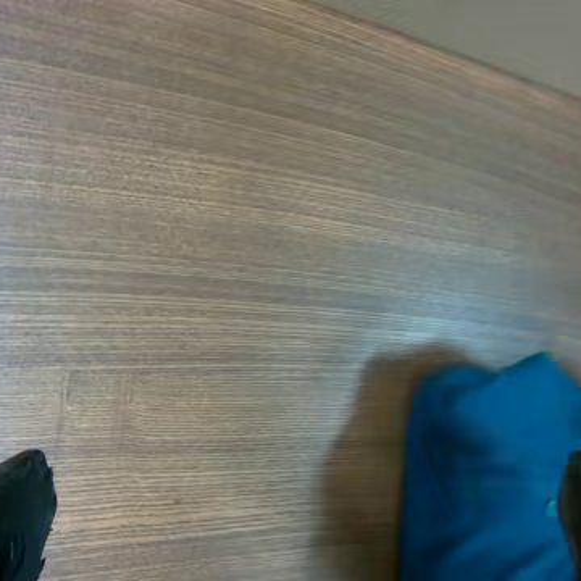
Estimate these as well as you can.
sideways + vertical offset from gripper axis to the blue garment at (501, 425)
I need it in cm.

right: 13.7; down: 18.0

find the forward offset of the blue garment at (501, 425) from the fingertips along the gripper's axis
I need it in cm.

22.6

